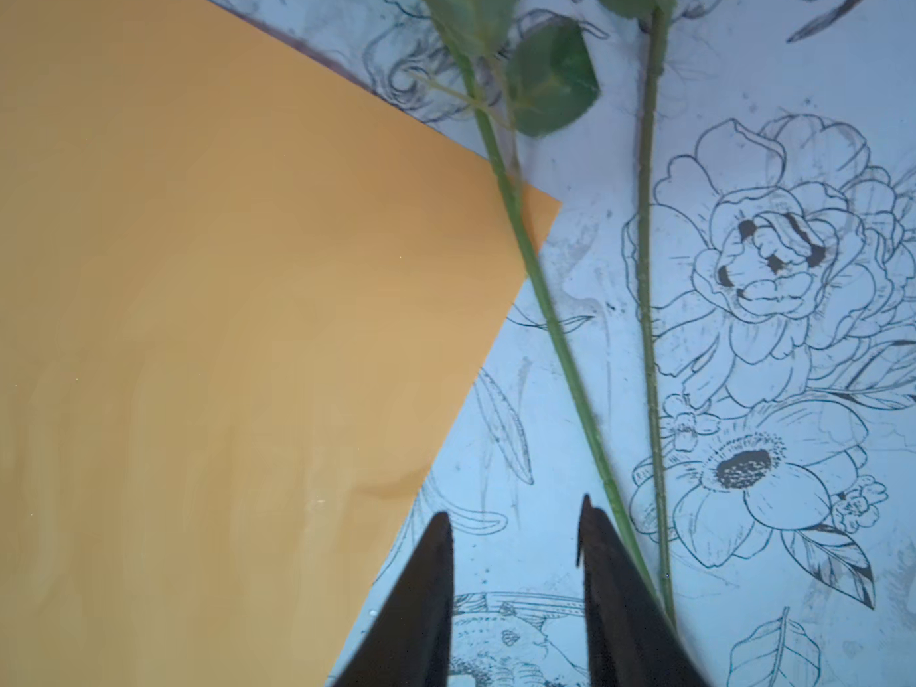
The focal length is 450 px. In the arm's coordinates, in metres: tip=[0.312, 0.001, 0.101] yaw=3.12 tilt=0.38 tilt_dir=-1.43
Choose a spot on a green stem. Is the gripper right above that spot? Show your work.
Green stem: at (507, 186)
Where the gripper would land: (524, 389)
Error right in the image ≈ -0.006 m
Error up in the image ≈ 0.077 m
Image right, in the arm's axes = (cos(yaw), sin(yaw)) = (cos(3.12), sin(3.12)) = (-1.000, 0.022)
Image up, in the arm's axes = (-sin(yaw), cos(yaw)) = (-0.022, -1.000)
Move = error right · image right + error up · image up = -0.006 · (-1.000, 0.022) + 0.077 · (-0.022, -1.000) = (0.004, -0.077) m
Target = tip + move = (0.312, 0.001) + (0.004, -0.077) = (0.316, -0.076) m
Length of the move = √(0.004² + (-0.077)²) = 0.077 m
Lined up (within 0.02 m)? 0.077 ≥ 0.02, so no
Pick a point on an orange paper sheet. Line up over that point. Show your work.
Orange paper sheet: at (206, 266)
Where the gripper would land: (524, 389)
Error right in the image ≈ -0.129 m
Error up in the image ≈ 0.047 m
Image right, in the arm's axes = (cos(yaw), sin(yaw)) = (cos(3.12), sin(3.12)) = (-1.000, 0.022)
Image up, in the arm's axes = (-sin(yaw), cos(yaw)) = (-0.022, -1.000)
Move = error right · image right + error up · image up = -0.129 · (-1.000, 0.022) + 0.047 · (-0.022, -1.000) = (0.128, -0.050) m
Target = tip + move = (0.312, 0.001) + (0.128, -0.050) = (0.440, -0.049) m
Length of the move = √(0.128² + (-0.050)²) = 0.137 m
Lined up before moving (within 0.02 m)? 0.137 ≥ 0.02, so no
